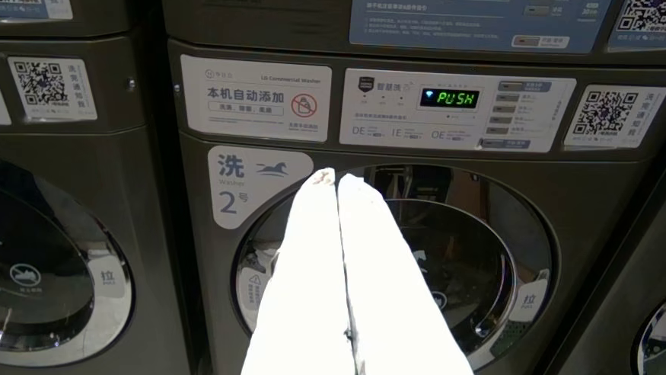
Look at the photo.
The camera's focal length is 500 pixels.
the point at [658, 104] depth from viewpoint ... 67 cm.
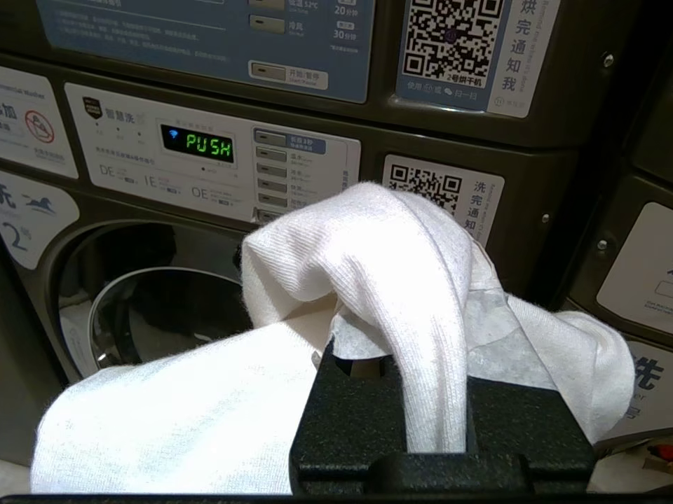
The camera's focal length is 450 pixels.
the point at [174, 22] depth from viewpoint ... 35 cm.
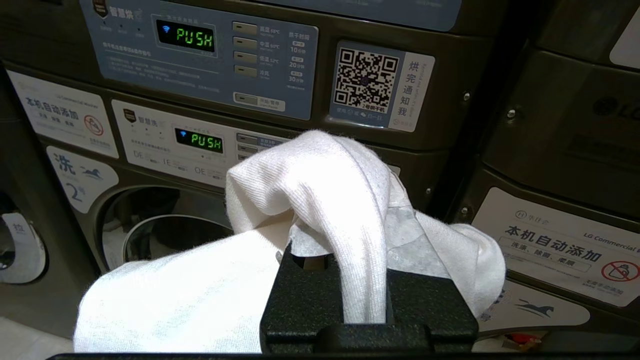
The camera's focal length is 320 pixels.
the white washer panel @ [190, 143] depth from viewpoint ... 44 cm.
